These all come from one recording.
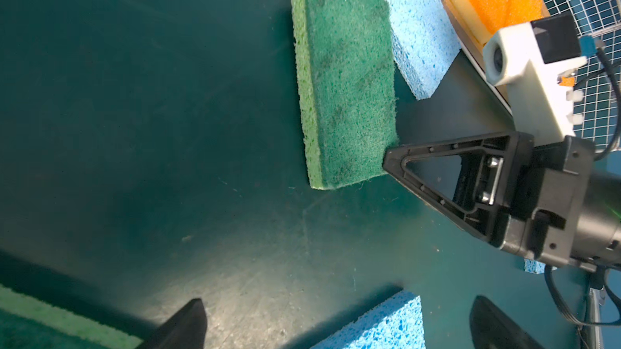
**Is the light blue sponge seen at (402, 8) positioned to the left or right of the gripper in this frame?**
Right

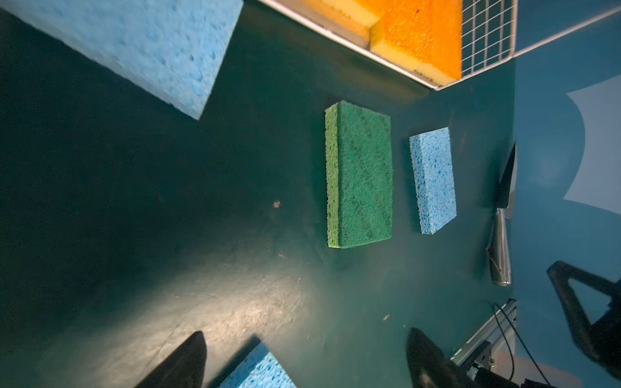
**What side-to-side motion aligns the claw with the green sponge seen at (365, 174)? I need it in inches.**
2.0 inches to the right

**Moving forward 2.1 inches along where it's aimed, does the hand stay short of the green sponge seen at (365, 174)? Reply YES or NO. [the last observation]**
YES

